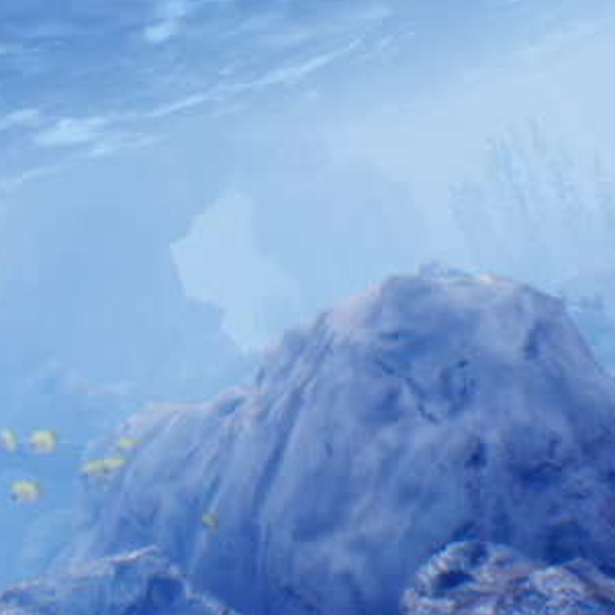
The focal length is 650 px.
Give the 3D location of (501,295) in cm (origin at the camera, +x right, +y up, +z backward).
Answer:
(215, 22, -791)

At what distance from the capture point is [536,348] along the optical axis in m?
7.34

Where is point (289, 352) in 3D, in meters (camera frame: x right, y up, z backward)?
(-0.33, -0.60, -10.03)

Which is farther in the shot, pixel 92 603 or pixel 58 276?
pixel 58 276

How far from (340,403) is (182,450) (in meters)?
3.95

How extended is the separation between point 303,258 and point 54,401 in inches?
912

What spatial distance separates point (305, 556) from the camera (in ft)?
25.3

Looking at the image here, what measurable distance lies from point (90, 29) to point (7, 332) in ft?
52.7

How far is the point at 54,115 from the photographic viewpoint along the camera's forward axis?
64.1 feet

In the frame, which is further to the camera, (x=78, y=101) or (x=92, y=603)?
(x=78, y=101)

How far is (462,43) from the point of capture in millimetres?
31515

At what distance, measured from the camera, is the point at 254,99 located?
90.2 ft

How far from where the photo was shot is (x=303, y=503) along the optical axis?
26.4 ft

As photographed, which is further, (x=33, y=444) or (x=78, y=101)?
(x=78, y=101)

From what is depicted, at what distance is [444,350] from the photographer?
26.6 ft

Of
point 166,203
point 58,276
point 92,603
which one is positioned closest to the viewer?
point 92,603

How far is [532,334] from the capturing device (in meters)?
7.45

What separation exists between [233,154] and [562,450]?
1141 inches

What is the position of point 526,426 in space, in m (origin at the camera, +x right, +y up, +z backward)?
(2.06, -1.07, -7.00)

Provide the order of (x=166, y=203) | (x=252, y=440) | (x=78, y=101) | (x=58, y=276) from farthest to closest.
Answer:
(x=166, y=203), (x=58, y=276), (x=78, y=101), (x=252, y=440)

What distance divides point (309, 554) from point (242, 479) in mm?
1780

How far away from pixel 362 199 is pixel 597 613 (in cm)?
3725

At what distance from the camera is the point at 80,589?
323 inches
